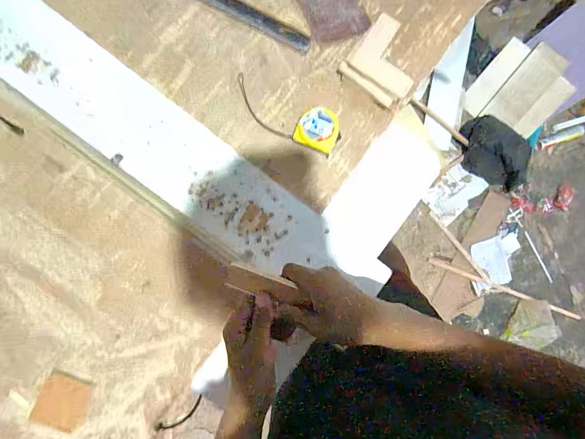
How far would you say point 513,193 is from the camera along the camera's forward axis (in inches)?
53.56

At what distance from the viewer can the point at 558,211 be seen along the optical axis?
53.47 inches

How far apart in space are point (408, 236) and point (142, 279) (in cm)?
106.3

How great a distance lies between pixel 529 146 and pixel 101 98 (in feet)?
5.010

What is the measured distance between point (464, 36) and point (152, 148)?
1.336m

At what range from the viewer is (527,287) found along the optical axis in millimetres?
1369

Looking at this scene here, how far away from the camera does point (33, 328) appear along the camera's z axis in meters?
0.533

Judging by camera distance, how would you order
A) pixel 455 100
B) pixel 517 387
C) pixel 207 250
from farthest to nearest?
1. pixel 455 100
2. pixel 207 250
3. pixel 517 387

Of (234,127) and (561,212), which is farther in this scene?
(561,212)

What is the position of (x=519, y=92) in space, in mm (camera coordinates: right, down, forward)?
(945, -529, 1299)

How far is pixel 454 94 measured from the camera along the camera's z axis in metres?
1.316

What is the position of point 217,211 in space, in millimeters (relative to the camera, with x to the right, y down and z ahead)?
(-111, -12, 526)

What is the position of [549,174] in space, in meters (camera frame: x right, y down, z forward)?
(1.131, -0.199, 1.356)

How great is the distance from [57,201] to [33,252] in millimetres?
82

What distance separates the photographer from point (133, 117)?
54.4 centimetres

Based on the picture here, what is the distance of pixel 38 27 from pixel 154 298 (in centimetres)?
43.8

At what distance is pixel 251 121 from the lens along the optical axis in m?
0.552

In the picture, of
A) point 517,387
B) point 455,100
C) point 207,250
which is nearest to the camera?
point 517,387

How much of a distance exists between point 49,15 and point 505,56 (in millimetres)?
1478

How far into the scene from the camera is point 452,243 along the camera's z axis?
1323 mm

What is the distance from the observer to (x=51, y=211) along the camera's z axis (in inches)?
21.65

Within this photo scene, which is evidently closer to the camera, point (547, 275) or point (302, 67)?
point (302, 67)
